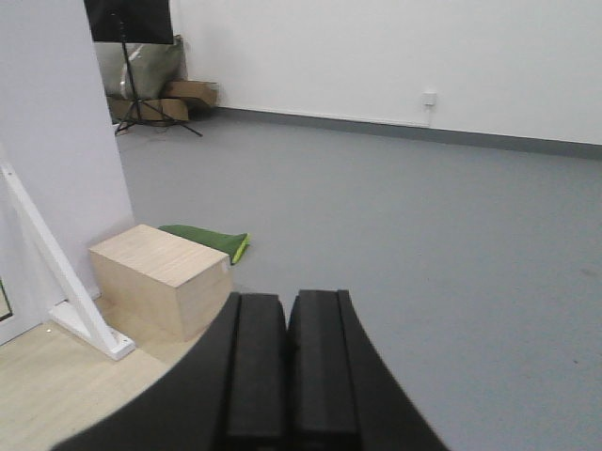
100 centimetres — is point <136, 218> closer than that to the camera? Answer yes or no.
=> no
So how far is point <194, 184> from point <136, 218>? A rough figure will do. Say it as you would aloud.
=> fifty-one centimetres
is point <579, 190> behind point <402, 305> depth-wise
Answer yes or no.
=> yes
